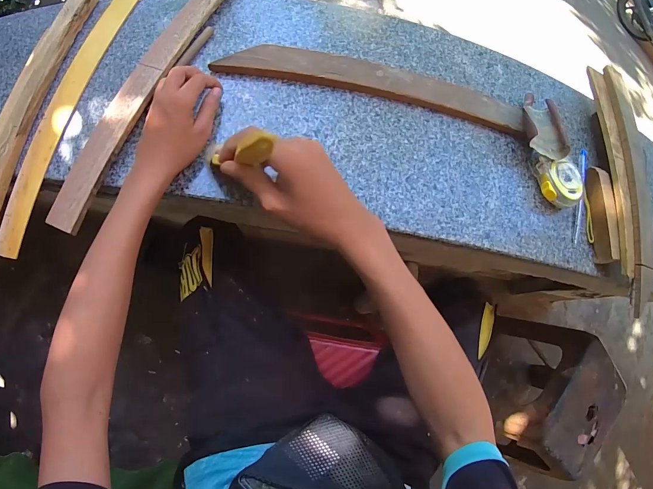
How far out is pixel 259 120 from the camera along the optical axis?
36.5 cm

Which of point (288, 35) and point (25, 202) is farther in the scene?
point (288, 35)

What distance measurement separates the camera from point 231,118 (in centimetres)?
36.3

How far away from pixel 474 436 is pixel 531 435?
1.646 feet

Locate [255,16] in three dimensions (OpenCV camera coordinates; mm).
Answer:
(-80, -295, 395)

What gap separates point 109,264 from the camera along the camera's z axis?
0.785ft

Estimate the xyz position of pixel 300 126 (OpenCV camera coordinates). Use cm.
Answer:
(-2.5, -12.4, 37.1)

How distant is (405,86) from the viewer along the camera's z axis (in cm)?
38.5

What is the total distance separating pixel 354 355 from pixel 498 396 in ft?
2.86

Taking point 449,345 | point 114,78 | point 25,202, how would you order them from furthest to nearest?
point 114,78 > point 25,202 > point 449,345

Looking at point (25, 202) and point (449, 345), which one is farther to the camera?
point (25, 202)

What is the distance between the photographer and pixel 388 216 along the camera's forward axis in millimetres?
366

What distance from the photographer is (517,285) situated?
39.11 inches

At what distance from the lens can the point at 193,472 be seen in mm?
358

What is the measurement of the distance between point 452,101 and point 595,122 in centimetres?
32.2

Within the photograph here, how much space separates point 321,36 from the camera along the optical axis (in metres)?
0.40

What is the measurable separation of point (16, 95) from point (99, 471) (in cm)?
44.9

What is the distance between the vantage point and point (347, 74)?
37.6cm

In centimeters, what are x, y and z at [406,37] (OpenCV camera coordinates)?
(11.6, -27.5, 42.2)

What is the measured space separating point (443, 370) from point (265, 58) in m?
0.36

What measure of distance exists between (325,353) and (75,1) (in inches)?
24.84

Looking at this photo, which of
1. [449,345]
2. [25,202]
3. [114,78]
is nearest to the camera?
[449,345]
